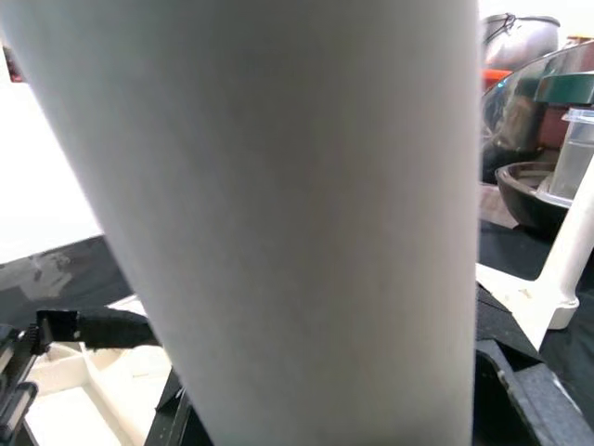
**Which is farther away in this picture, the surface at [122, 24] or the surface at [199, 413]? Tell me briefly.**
Looks like the surface at [199, 413].

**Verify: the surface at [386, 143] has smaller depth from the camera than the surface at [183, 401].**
yes

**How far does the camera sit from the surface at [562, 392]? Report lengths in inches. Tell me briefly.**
I'd estimate 2.4 inches.

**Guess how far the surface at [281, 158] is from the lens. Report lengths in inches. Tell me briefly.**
It's roughly 1.8 inches from the lens.

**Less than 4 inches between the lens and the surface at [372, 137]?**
yes

